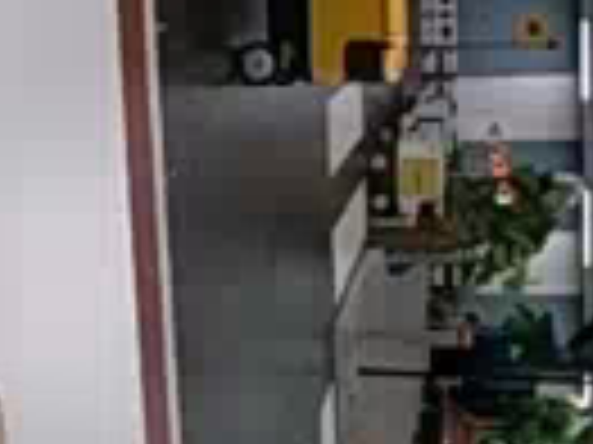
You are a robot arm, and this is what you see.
1. What distance is the point at <219, 242> from the camera at (m)?
Looks like 4.03 m.
2. Where along the depth axis is the point at <147, 206>, counting from the camera (m)?
Close to 3.18 m.
3. Note to self: check how much farther the point at <513, 52> is from the camera than the point at <255, 92>. [m]
By about 3.09 m.
4. What's the distance to the point at <219, 43> from the camera position (m)?
Estimated at 4.06 m.
5. checking depth order, the point at <210, 24> or the point at <387, 197> nearer the camera?
The nearer one is the point at <210, 24>.
6. How far is the point at <255, 92> to the point at <147, 206> (m)?
Straight line: 1.60 m.
7. I need the actual distance from the point at <210, 24> to the point at <219, 43>, not the on-screen one. [m]
Around 0.12 m, point to point.
8. What distance separates the point at <513, 52> from the point at <387, 197> (m)?
They're about 1.56 m apart.
